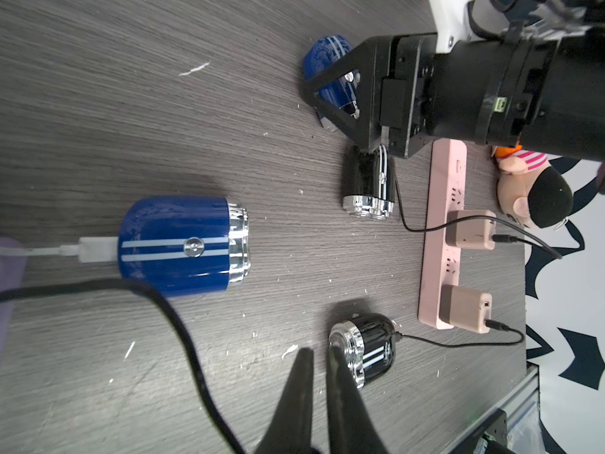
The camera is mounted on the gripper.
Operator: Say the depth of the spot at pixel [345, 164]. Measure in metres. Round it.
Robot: 0.25 m
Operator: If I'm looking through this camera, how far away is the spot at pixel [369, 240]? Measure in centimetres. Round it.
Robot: 27 cm
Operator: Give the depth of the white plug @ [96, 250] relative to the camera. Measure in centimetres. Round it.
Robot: 14 cm
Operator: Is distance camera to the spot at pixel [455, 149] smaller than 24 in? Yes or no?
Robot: Yes
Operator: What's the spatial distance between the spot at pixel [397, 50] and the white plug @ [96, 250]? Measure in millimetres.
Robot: 197 mm
